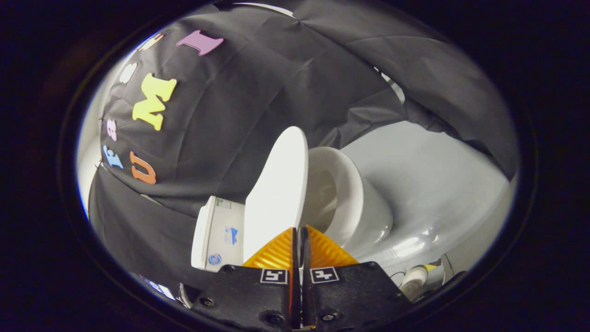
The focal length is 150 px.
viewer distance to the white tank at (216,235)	0.421 meters
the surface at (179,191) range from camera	0.940 meters
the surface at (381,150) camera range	0.698 meters
